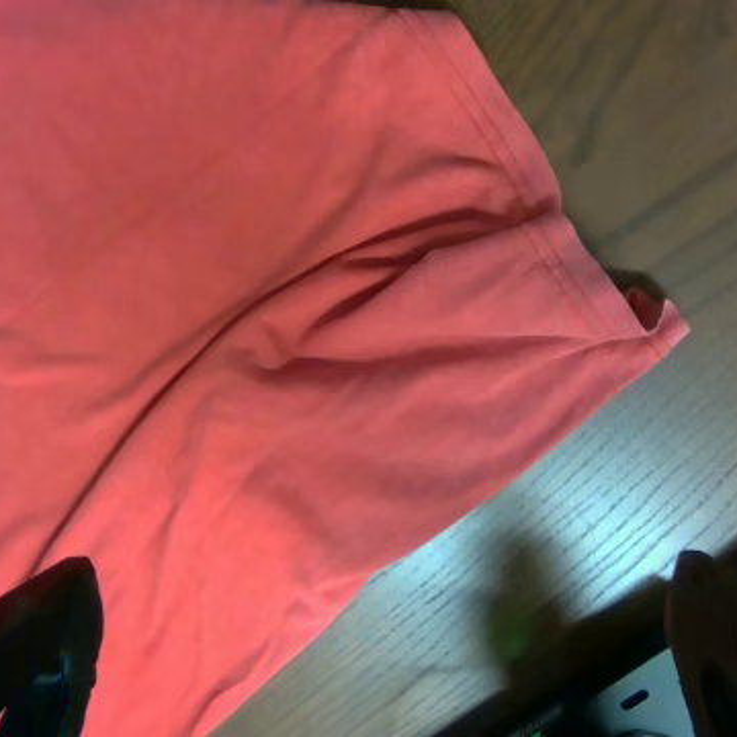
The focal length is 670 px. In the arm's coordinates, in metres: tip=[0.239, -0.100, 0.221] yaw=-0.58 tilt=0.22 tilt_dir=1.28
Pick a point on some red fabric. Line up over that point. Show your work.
Red fabric: at (183, 314)
Where the gripper would land: (412, 335)
Gap right in the image ≈ -0.114 m
Gap up in the image ≈ 0.009 m
Image right, in the arm's axes = (cos(yaw), sin(yaw)) = (cos(-0.58), sin(-0.58)) = (0.836, -0.548)
Image up, in the arm's axes = (-sin(yaw), cos(yaw)) = (0.548, 0.836)
Move = gap right × image right + gap up × image up = -0.114 × (0.836, -0.548) + 0.009 × (0.548, 0.836) = (-0.090, 0.070) m
New position = tip + move = (0.239, -0.100) + (-0.090, 0.070) = (0.149, -0.030) m
Distance to move = √((-0.090)² + 0.070²) = 0.114 m
Lined up already (within 0.02 m)? 0.114 ≥ 0.02, so no
